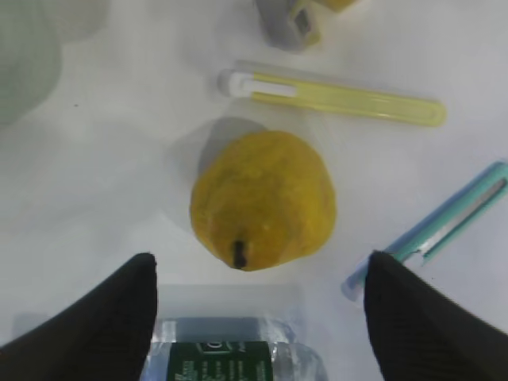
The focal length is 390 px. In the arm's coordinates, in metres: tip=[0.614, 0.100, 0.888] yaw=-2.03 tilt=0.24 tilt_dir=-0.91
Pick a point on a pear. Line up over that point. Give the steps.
Pear: at (263, 201)
Spot straight below the gripper: (253, 253)
Offset right in the picture ≈ 0.005 m
Offset up in the picture ≈ 0.017 m
Picture right, in the arm's axes = (cos(yaw), sin(yaw)) = (cos(-2.03), sin(-2.03)) = (-0.443, -0.896)
Picture up, in the arm's axes = (-sin(yaw), cos(yaw)) = (0.896, -0.443)
Move = offset right × picture right + offset up × picture up = 0.005 × (-0.443, -0.896) + 0.017 × (0.896, -0.443) = (0.013, -0.012) m
Target = tip + move = (0.614, 0.100) + (0.013, -0.012) = (0.627, 0.088) m
Length of the move = √(0.013² + (-0.012)²) = 0.018 m
Lined up already (within 0.02 m)? 0.018 < 0.02, so yes
